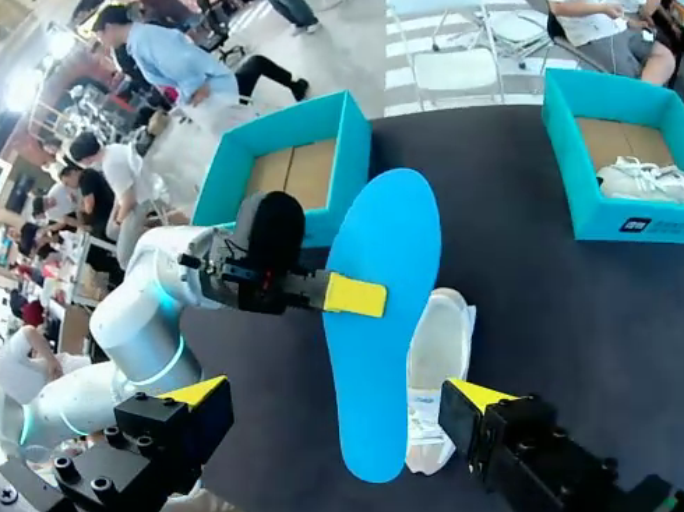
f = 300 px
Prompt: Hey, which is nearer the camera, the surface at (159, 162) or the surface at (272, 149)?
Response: surface at (272, 149)

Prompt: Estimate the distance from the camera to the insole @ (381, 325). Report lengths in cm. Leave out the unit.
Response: 19.8

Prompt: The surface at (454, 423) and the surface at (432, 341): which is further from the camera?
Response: surface at (432, 341)

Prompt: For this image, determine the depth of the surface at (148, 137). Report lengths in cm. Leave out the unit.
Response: 337.2

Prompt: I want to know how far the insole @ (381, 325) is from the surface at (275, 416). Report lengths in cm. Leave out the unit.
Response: 45.5

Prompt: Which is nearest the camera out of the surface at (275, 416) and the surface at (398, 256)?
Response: surface at (398, 256)

